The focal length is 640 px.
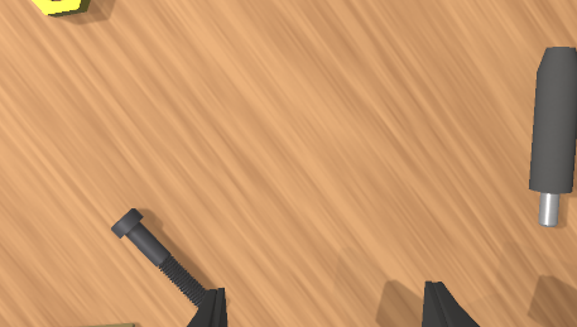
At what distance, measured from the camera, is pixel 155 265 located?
0.189 metres

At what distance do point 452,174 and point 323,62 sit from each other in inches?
2.05

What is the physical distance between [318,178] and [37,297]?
0.308ft

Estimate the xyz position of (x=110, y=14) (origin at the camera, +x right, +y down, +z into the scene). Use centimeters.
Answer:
(-5.2, -4.3, 18.6)

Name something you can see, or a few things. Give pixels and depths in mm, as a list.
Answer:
- plug (554,129): 181 mm
- bolt (158,255): 188 mm

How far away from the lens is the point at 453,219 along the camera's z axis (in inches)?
7.71

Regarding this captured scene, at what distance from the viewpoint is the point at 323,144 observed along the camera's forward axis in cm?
19.2

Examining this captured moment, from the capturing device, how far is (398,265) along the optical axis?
0.197 meters

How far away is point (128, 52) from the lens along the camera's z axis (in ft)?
0.615

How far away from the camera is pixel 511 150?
193 millimetres

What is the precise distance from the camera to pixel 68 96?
7.44 inches

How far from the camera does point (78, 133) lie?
19.0cm

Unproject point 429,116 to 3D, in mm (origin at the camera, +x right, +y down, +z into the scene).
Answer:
(43, -14, 191)
